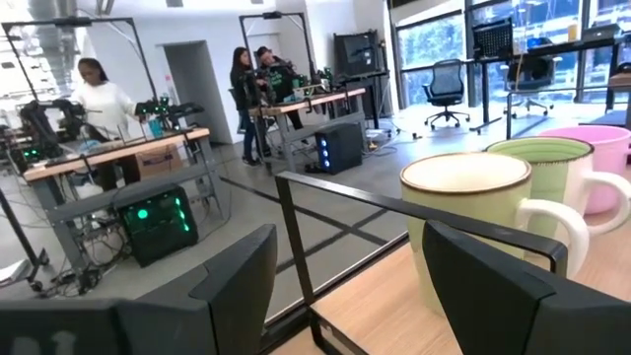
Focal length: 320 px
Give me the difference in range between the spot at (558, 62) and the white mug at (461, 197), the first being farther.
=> 3.49 m
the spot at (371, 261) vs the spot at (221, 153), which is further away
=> the spot at (221, 153)
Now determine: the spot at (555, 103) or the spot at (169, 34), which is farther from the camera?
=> the spot at (169, 34)
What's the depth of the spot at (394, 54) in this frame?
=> 5.28 m
